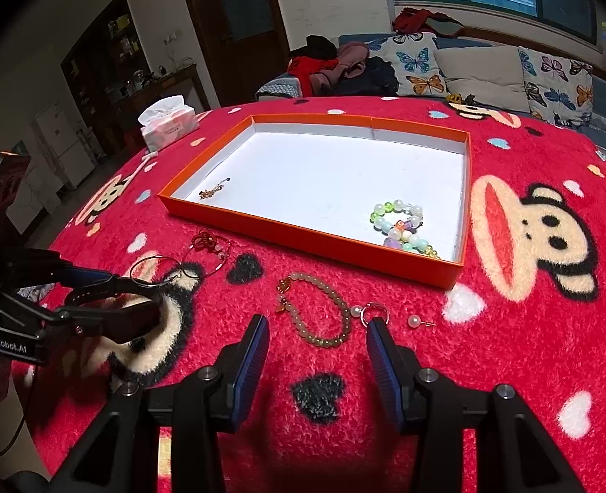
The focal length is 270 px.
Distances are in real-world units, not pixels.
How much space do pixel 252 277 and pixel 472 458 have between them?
0.193 m

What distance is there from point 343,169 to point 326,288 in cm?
14.4

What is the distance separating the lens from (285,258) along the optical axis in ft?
0.702

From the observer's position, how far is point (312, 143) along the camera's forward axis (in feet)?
1.066

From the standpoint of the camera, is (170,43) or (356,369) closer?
(356,369)

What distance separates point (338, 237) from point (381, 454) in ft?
0.437

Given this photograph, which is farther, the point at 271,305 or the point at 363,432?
the point at 271,305

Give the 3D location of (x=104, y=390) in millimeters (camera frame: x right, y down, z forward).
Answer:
(-164, 116, 154)

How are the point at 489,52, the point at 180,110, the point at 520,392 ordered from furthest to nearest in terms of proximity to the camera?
the point at 489,52 > the point at 180,110 > the point at 520,392

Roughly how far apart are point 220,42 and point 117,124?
61.42 inches

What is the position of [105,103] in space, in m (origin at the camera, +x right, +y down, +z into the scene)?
(-3.074, -2.200, 2.911)

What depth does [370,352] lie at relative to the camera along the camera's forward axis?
107 millimetres

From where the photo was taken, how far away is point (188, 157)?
1.338ft

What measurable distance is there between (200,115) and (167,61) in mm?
2434

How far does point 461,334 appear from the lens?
14.0 centimetres

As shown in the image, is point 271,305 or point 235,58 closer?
point 271,305

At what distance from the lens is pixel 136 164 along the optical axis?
0.481 meters

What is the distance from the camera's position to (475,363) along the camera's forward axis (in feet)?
0.408

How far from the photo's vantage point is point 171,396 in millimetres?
70

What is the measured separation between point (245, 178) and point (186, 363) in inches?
8.34

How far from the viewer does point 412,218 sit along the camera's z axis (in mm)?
202

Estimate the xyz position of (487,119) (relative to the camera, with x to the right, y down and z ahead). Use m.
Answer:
(0.282, -0.199, 0.313)

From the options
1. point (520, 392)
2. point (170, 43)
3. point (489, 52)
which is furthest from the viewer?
point (170, 43)
